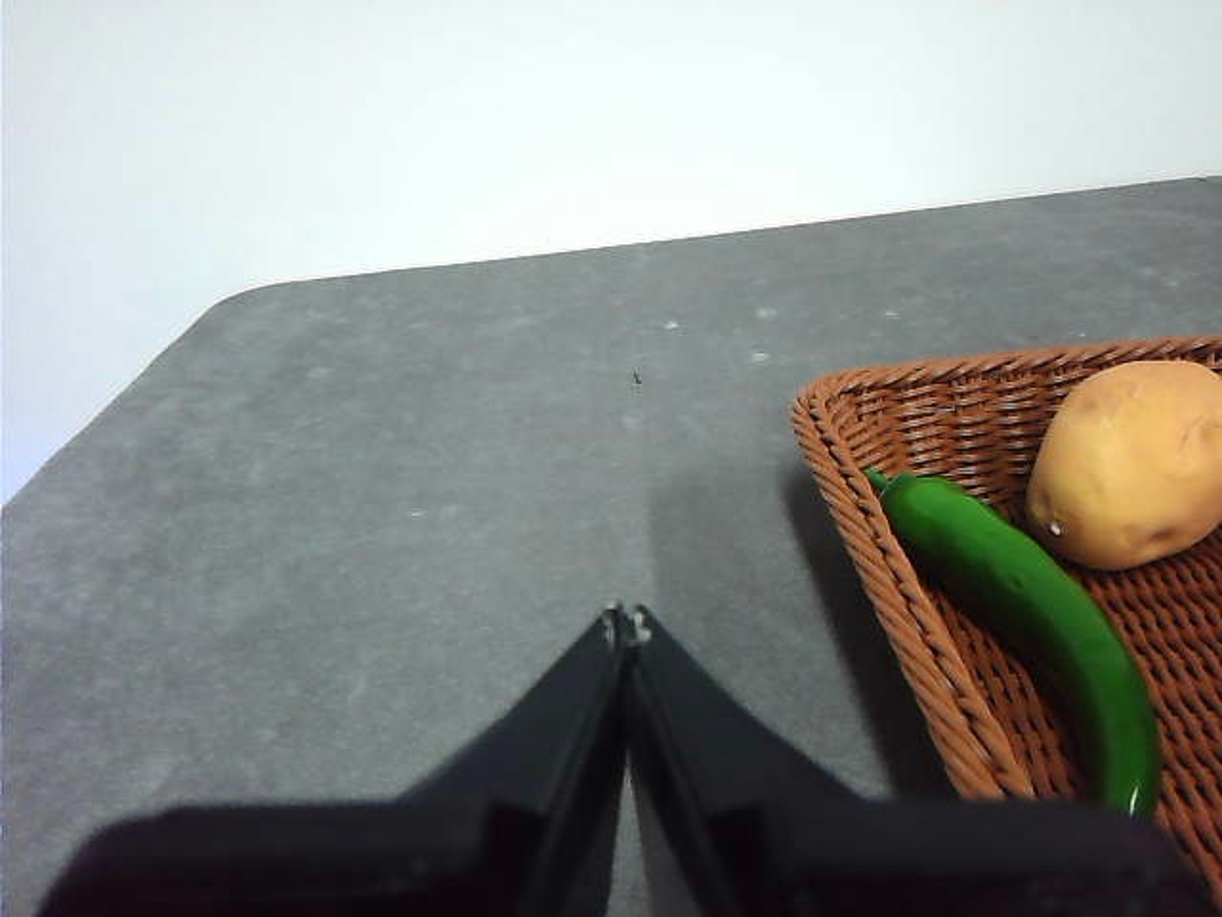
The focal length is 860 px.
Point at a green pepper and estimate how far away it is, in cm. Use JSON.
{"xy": [1022, 619], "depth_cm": 26.6}
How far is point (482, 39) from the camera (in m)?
0.669
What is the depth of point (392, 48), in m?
0.669
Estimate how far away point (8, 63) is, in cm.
65.7
